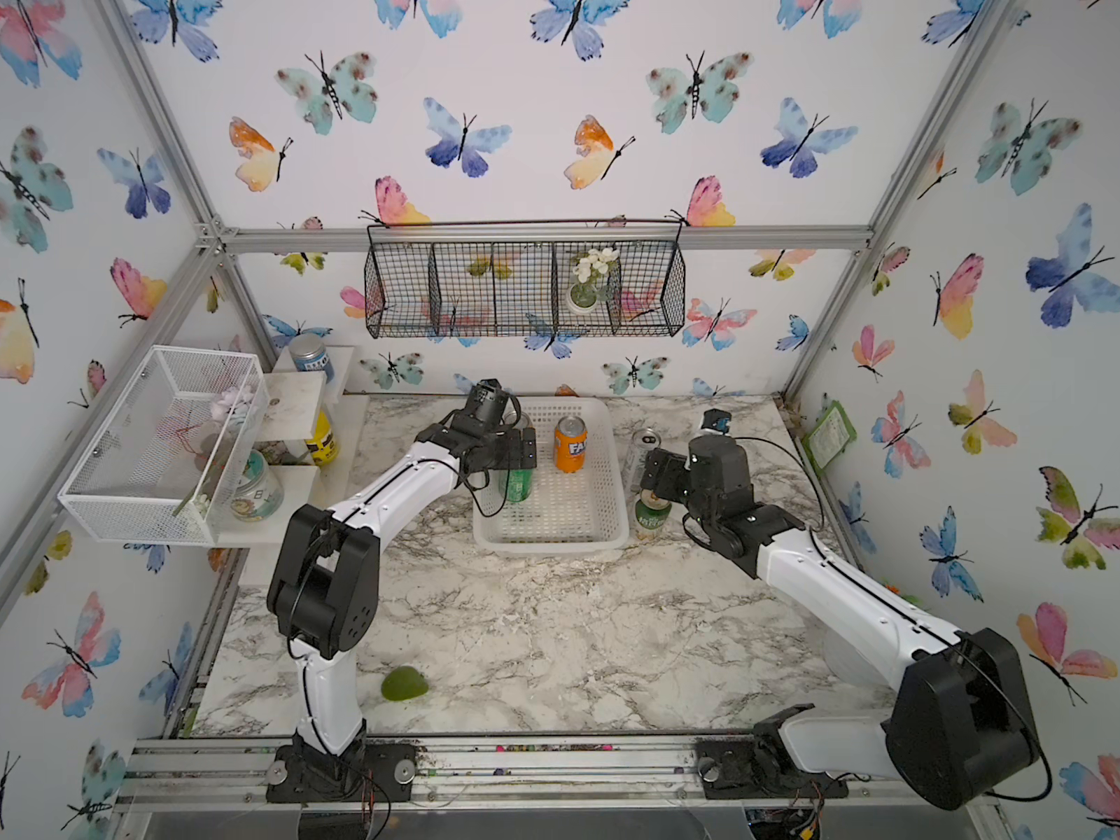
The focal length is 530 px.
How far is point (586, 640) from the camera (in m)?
0.877
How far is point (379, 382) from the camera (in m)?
1.246
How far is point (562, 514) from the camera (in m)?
1.032
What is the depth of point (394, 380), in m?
1.242
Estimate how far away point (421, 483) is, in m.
0.605
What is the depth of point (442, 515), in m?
1.029
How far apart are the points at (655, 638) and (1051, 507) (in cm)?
54.4
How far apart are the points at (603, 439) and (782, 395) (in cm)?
52.7
